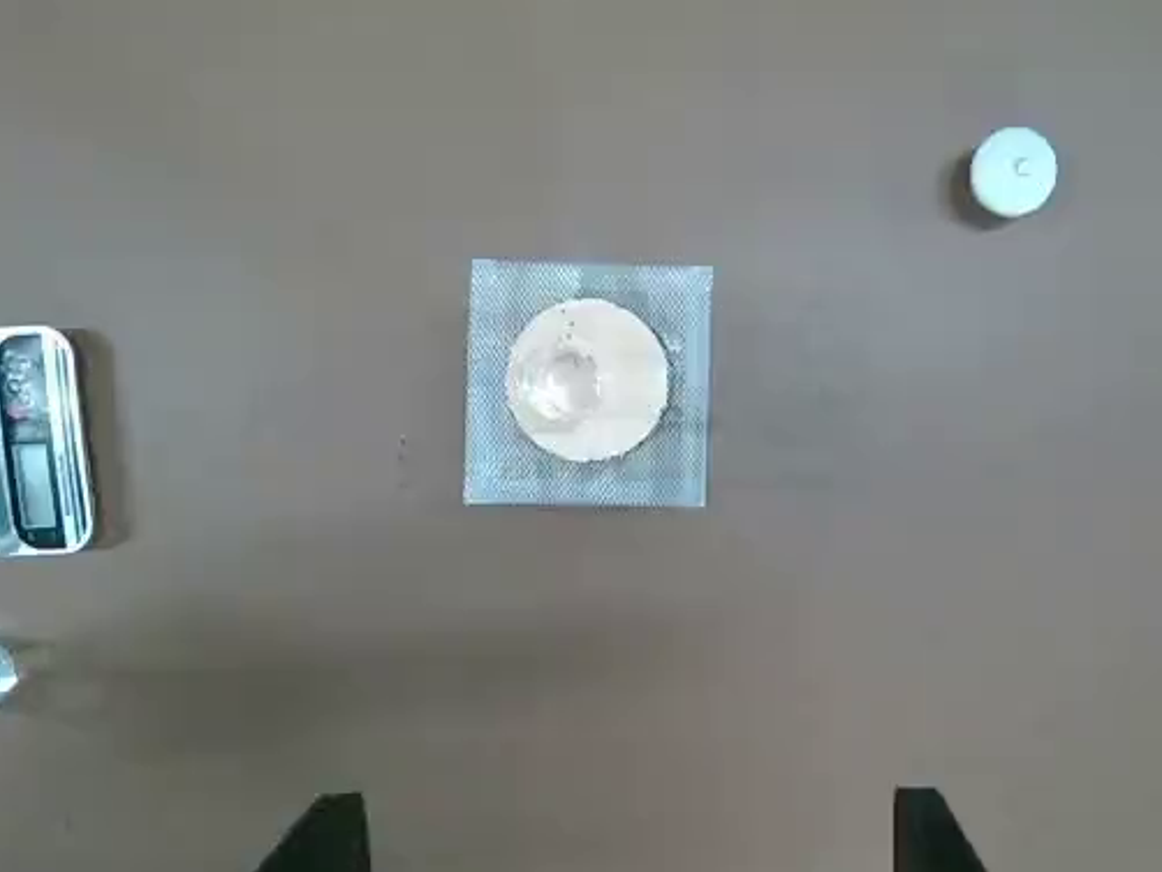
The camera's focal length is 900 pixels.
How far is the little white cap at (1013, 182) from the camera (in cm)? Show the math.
True size ≈ 5.2 cm
Endpoints: (1013, 128), (1013, 216)
Size in the image = 216 - 128 = 88 px
Depth = focal length · true size / size in the image = 900 · 5.2 / 88 = 53.2 cm
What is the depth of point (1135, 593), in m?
0.596
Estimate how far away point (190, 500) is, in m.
0.601
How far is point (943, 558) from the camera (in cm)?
59.7
